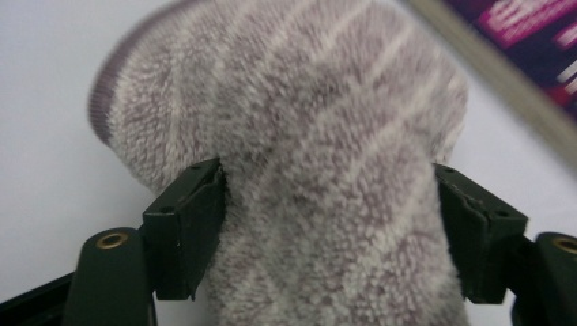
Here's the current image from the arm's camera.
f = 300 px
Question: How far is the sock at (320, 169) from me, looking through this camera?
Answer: 69 millimeters

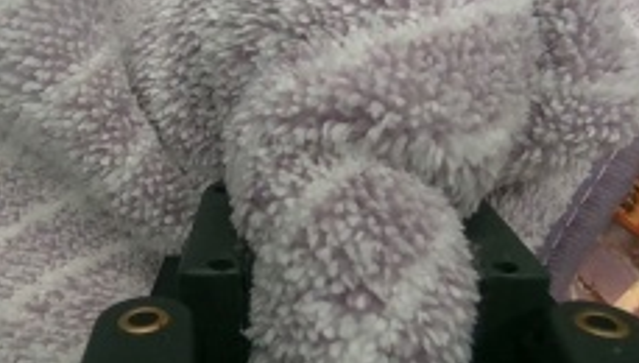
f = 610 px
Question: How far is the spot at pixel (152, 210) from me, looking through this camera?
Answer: 97 millimeters

